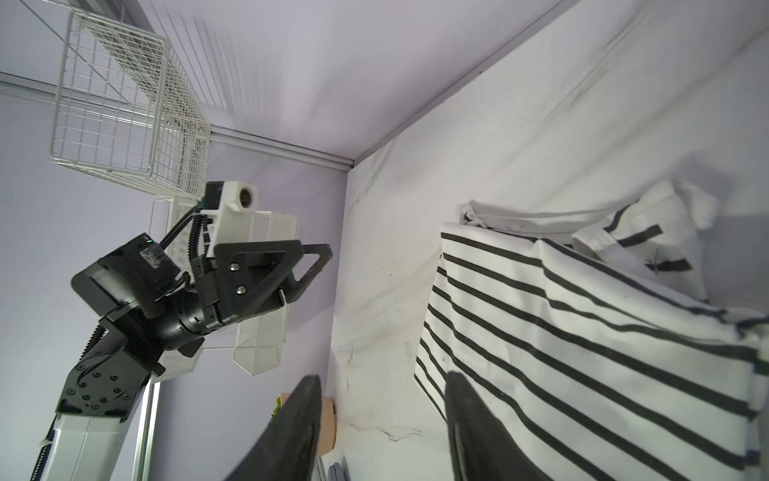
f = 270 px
Exercise: find the lateral displacement from the fingertips to the striped cloth at <621, 376>. [inches]
right by 4.9in
Still short of the striped cloth at <621, 376> after the jaws advance 0.6in straight ahead?
yes
